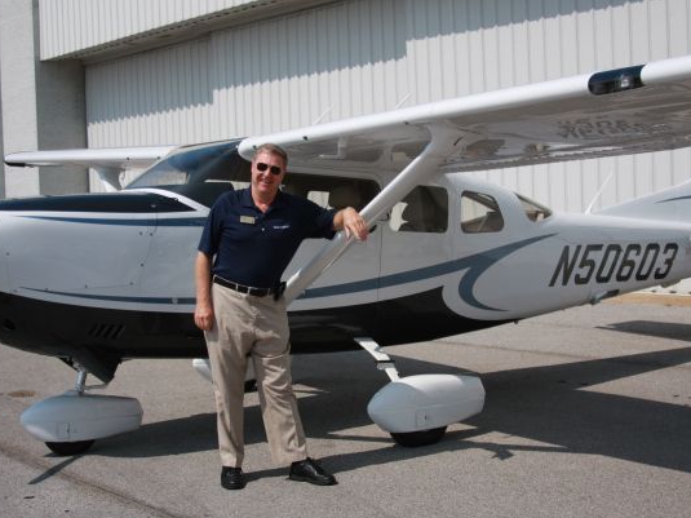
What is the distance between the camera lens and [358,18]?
14.7 metres

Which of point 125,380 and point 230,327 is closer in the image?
point 230,327

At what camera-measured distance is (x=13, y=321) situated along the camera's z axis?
15.1ft

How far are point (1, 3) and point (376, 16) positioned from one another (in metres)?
13.1

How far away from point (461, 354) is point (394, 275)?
3105mm

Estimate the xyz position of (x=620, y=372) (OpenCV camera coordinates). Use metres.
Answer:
(2.54, 1.05, 7.49)

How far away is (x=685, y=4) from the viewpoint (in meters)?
11.1

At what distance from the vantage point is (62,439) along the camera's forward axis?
491 centimetres

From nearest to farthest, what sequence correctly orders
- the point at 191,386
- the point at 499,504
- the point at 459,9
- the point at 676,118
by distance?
1. the point at 499,504
2. the point at 676,118
3. the point at 191,386
4. the point at 459,9

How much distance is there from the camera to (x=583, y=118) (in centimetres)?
474

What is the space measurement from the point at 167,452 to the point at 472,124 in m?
2.76

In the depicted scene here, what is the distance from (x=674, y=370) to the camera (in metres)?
7.49

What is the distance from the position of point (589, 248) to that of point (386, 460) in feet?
10.4

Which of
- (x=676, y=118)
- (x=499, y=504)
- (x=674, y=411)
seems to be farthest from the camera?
(x=674, y=411)

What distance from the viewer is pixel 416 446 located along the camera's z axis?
5130 millimetres

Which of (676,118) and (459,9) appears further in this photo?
(459,9)

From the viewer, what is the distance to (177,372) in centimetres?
790

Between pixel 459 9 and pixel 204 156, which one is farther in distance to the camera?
pixel 459 9

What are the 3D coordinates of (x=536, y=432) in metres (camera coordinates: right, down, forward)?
(1.28, 1.16, 5.45)

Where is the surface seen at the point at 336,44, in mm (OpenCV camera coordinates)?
(-170, -4027, 15116)

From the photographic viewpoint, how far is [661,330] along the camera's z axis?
383 inches

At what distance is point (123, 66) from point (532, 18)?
11446mm

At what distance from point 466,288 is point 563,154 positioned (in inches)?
50.0
